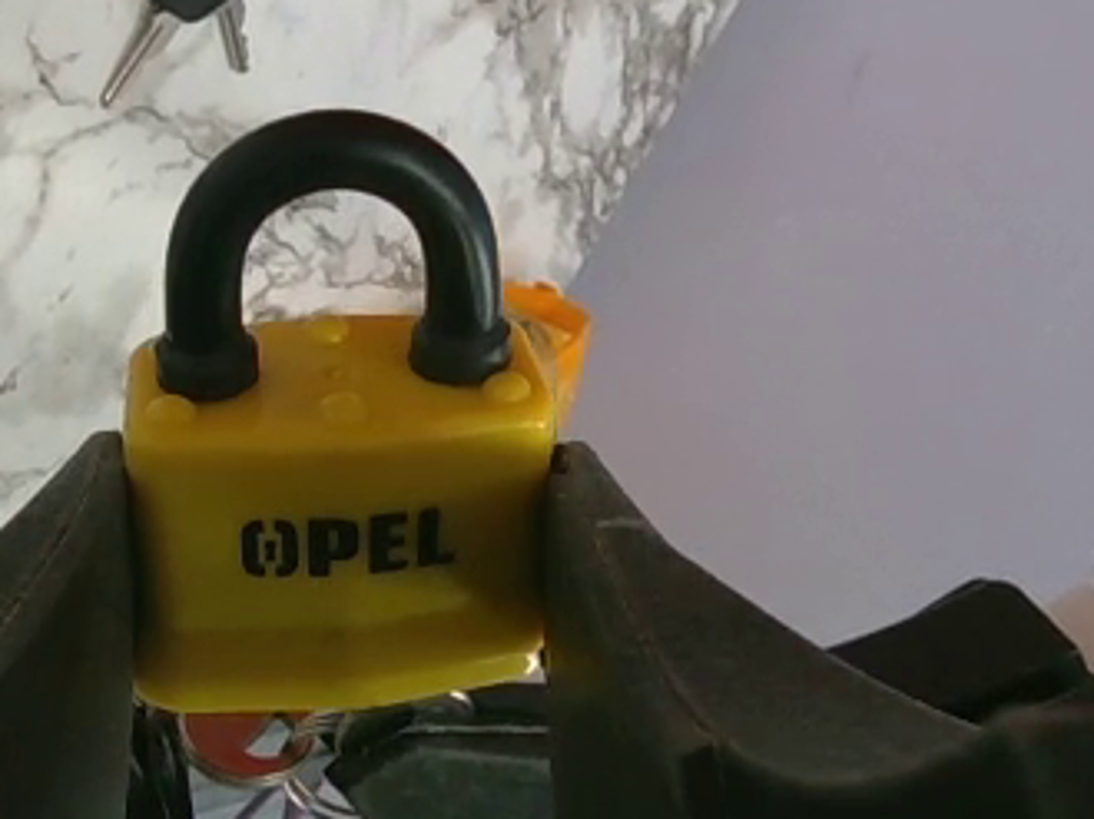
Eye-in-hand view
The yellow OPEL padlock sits 129 millimetres from the camera.
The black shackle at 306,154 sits 124 millimetres from the camera.
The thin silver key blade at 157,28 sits 354 millimetres from the camera.
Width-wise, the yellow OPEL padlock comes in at 43 millimetres.
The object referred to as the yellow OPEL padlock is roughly 62 millimetres long.
